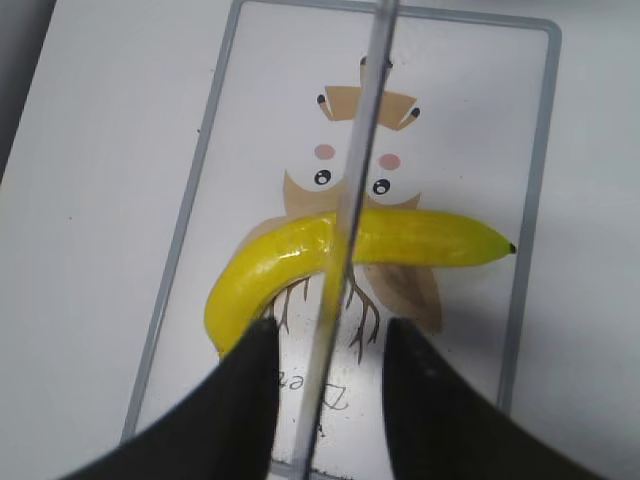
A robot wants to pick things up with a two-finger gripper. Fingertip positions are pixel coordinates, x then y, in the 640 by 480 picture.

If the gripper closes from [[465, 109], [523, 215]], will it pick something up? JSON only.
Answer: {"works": false, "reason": "misses"}

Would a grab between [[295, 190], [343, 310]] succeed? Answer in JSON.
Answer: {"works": true}

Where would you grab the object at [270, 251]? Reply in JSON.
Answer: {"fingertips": [[324, 194], [357, 290]]}

